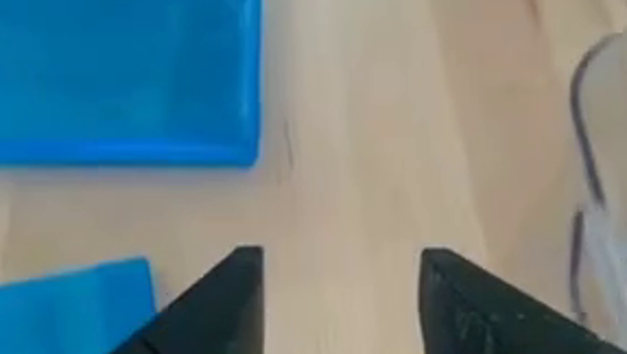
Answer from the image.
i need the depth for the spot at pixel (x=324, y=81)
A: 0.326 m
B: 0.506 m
A: 0.326 m
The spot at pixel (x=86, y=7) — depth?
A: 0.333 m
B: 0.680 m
A: 0.333 m
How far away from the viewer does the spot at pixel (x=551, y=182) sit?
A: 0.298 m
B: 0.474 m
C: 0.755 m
A: 0.298 m
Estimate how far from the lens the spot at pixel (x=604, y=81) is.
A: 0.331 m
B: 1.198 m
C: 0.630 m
A: 0.331 m
